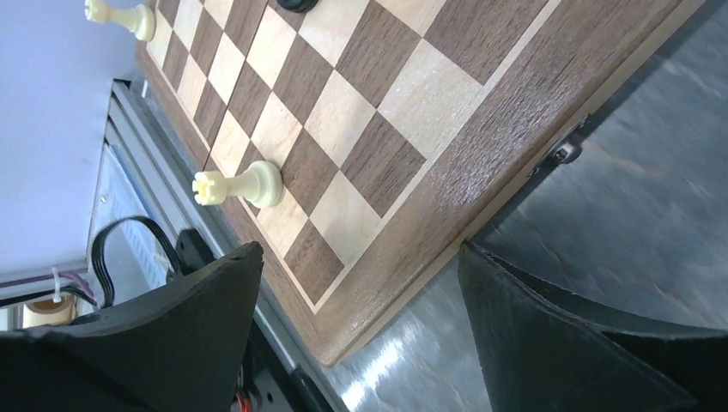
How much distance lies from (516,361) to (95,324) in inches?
3.75

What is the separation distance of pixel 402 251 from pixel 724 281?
0.317 ft

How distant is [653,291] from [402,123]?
100mm

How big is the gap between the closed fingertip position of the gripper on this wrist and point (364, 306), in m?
0.029

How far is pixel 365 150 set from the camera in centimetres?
15.7

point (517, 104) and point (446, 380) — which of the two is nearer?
point (517, 104)

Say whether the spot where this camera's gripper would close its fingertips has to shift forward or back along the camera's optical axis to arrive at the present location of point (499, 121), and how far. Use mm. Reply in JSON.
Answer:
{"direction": "back", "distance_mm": 30}

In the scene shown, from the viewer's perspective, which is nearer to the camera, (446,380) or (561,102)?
(561,102)

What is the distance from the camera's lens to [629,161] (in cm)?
11.5

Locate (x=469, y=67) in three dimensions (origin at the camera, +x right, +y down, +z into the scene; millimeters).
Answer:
(36, -48, 126)

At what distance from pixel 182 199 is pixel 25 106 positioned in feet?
0.685

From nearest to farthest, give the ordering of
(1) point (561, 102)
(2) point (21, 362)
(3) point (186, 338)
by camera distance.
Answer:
1. (2) point (21, 362)
2. (3) point (186, 338)
3. (1) point (561, 102)

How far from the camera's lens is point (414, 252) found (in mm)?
144

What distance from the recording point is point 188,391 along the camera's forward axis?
3.44 inches

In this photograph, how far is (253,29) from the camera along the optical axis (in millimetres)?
204

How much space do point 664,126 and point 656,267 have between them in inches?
1.69

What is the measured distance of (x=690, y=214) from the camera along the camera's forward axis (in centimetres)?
10.7

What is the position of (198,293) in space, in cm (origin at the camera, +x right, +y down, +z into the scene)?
(-4.1, 2.2, 9.3)

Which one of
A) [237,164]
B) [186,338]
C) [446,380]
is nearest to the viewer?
[186,338]

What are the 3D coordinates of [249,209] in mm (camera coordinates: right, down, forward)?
(-66, 1, 216)

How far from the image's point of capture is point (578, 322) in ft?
0.233

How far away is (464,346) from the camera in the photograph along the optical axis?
0.158 metres

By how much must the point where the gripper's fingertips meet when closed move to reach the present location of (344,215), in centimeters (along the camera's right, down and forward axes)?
(-0.7, -1.3, 1.8)

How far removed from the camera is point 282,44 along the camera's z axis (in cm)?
18.9

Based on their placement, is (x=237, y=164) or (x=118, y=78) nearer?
(x=237, y=164)

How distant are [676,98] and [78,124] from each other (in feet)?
1.643

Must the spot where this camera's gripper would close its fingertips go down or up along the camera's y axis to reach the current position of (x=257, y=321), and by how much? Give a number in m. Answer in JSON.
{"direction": "down", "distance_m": 0.060}
